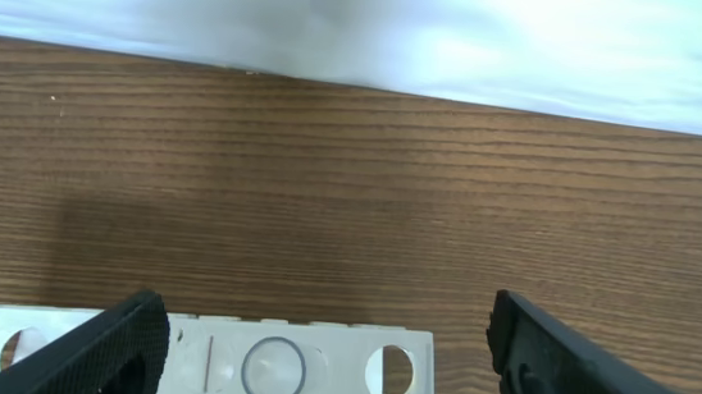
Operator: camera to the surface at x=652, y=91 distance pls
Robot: The surface at x=652, y=91 sits about 274 millimetres away.
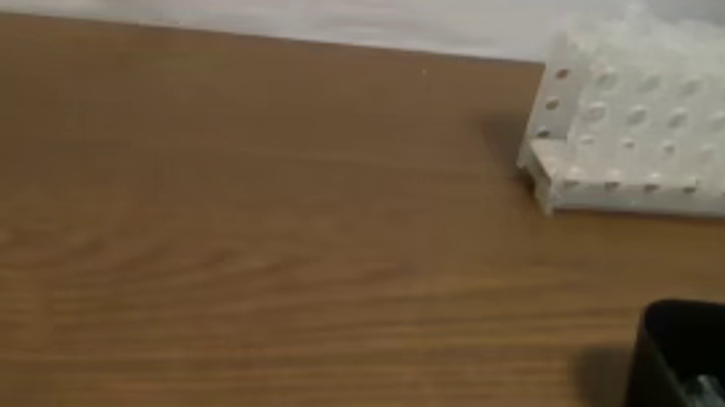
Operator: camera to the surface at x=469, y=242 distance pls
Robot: The surface at x=469, y=242 sits about 457 millimetres away.
